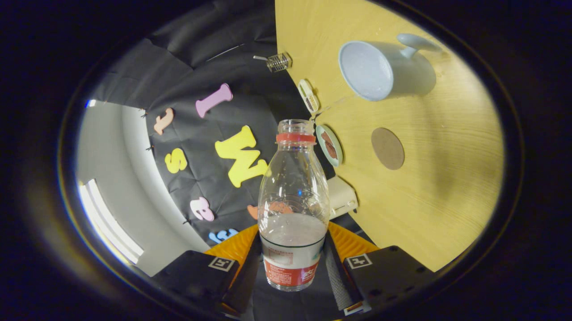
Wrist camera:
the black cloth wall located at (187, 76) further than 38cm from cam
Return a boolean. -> true
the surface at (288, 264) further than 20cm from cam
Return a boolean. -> false
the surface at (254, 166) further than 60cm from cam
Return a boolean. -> true
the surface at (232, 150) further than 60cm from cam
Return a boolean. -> true
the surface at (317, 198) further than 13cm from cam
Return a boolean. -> false
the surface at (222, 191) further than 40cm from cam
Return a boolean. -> true
